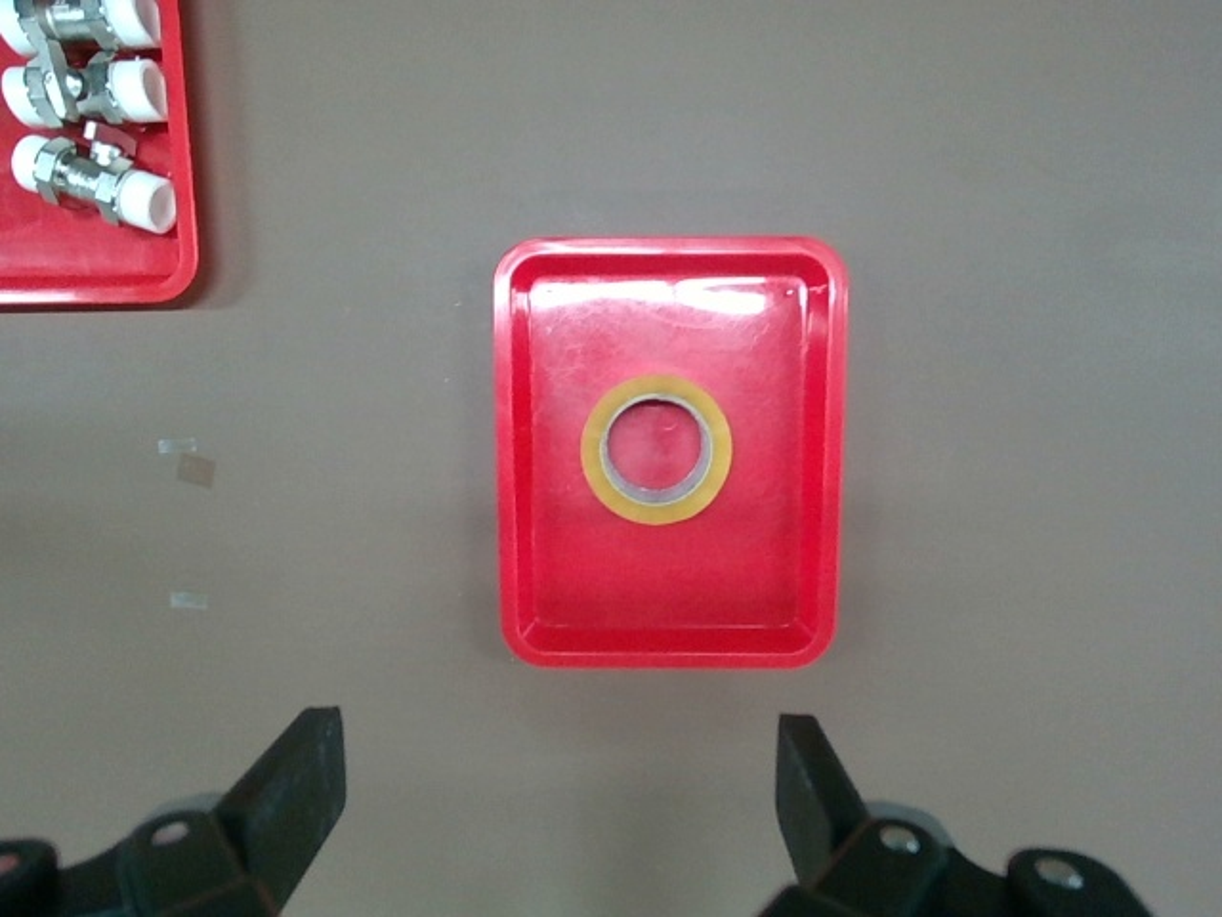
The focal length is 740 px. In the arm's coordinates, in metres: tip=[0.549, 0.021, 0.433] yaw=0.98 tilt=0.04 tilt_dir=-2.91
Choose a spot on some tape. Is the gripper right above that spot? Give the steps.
Tape: pixel (638, 505)
Going straight down, the gripper lands at: (611, 493)
Gap right in the picture ~ 0.021 m
Gap up in the picture ~ -0.009 m
Picture right, in the arm's axes = (cos(yaw), sin(yaw)) = (cos(0.98), sin(0.98)) = (0.557, 0.830)
Picture up, in the arm's axes = (-sin(yaw), cos(yaw)) = (-0.830, 0.557)
Move = gap right * picture right + gap up * picture up = 0.021 * (0.557, 0.830) + (-0.009) * (-0.830, 0.557) = (0.019, 0.012) m
New position = tip + move = (0.549, 0.021) + (0.019, 0.012) = (0.568, 0.033) m
Length of the move = sqrt(0.019**2 + 0.012**2) = 0.022 m
Lined up (within 0.02 m)? 0.022 >= 0.02, so no
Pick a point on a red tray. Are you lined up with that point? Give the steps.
Red tray: pixel (631, 574)
Going straight down, the gripper lands at: (611, 493)
Gap right in the picture ~ 0.014 m
Gap up in the picture ~ -0.073 m
Picture right, in the arm's axes = (cos(yaw), sin(yaw)) = (cos(0.98), sin(0.98)) = (0.557, 0.830)
Picture up, in the arm's axes = (-sin(yaw), cos(yaw)) = (-0.830, 0.557)
Move = gap right * picture right + gap up * picture up = 0.014 * (0.557, 0.830) + (-0.073) * (-0.830, 0.557) = (0.068, -0.029) m
New position = tip + move = (0.549, 0.021) + (0.068, -0.029) = (0.617, -0.008) m
Length of the move = sqrt(0.068**2 + (-0.029)**2) = 0.074 m
Lined up (within 0.02 m)? 0.074 >= 0.02, so no
